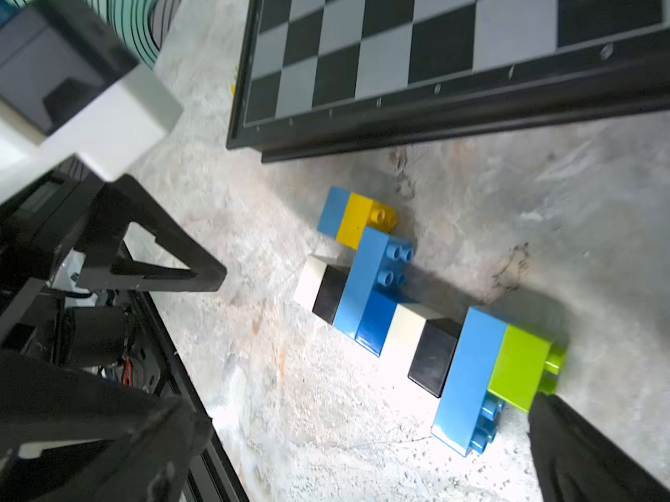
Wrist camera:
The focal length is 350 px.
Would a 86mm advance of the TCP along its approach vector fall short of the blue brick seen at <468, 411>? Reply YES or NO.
NO

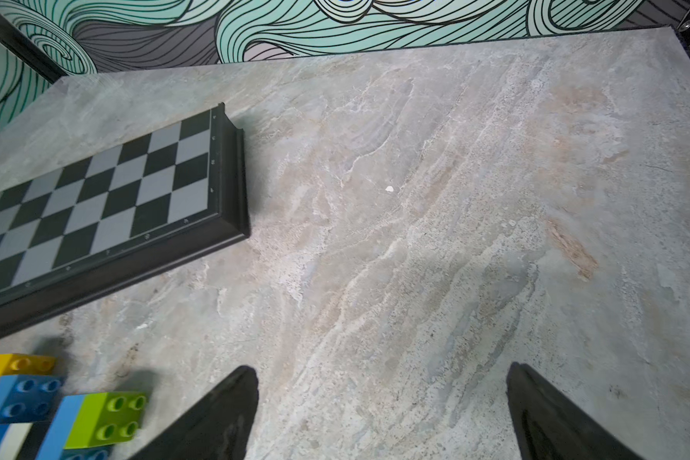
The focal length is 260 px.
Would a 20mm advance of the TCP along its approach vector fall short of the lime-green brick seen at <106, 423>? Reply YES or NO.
YES

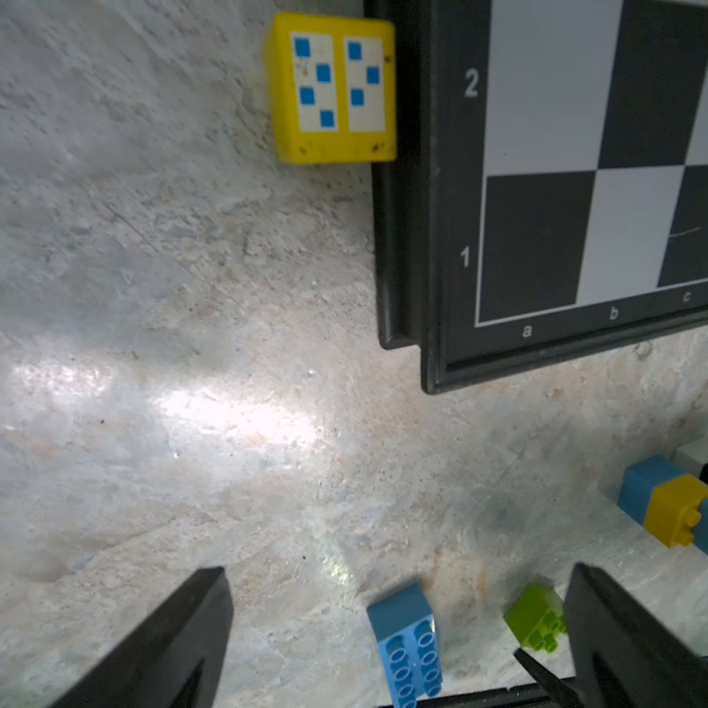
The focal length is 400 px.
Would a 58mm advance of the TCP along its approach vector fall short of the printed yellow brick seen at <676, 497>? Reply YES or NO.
YES

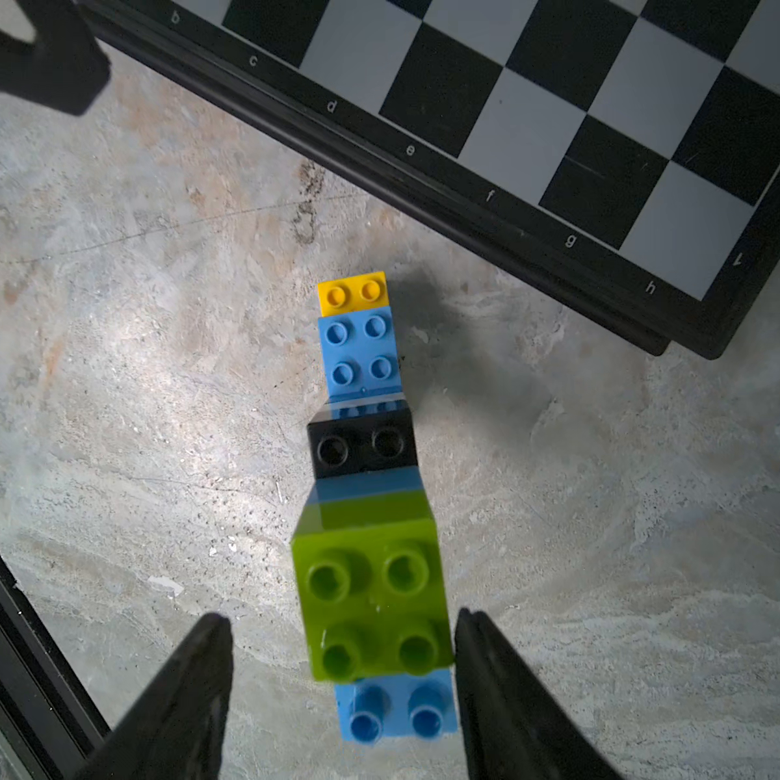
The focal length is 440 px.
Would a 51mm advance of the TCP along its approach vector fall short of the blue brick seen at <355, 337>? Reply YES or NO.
YES

